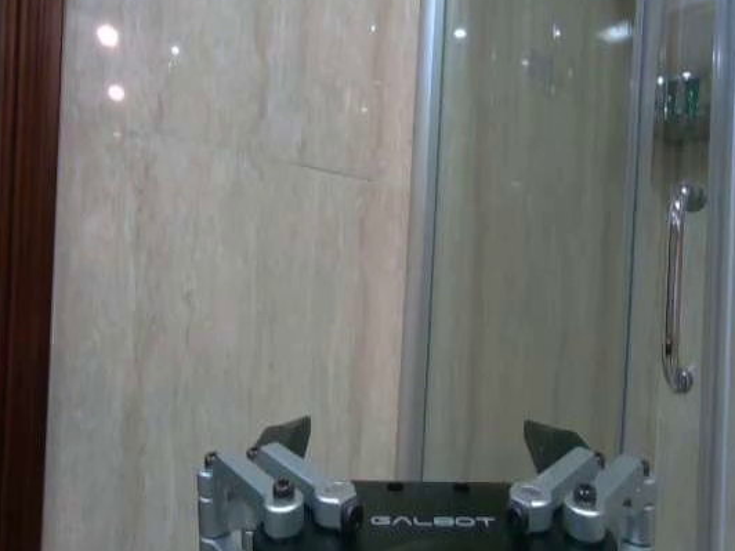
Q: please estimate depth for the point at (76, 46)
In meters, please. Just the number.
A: 0.54
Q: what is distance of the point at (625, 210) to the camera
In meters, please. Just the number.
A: 0.45
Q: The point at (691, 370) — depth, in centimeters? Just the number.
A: 40
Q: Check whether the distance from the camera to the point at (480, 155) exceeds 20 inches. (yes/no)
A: Yes.
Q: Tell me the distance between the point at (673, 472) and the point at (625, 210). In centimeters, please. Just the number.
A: 20
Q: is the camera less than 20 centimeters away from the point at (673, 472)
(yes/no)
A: No.
